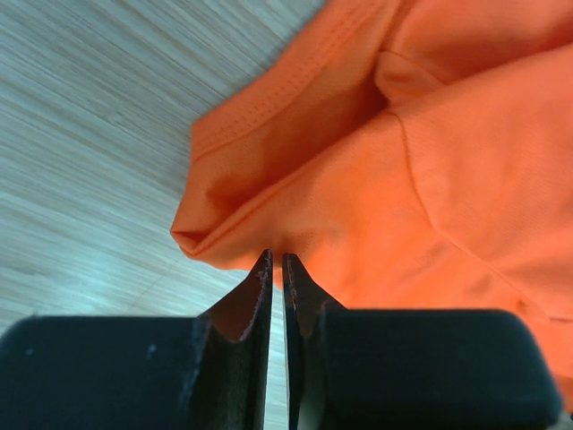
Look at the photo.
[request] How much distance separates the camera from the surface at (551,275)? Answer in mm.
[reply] About 194 mm from the camera.
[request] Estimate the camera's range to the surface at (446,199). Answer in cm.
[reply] It's 15.7 cm away.
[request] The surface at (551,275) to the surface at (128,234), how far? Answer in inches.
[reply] Best guess: 8.8 in.
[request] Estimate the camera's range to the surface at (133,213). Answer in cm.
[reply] The surface at (133,213) sits about 15.5 cm away.
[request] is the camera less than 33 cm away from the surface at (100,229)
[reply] Yes.
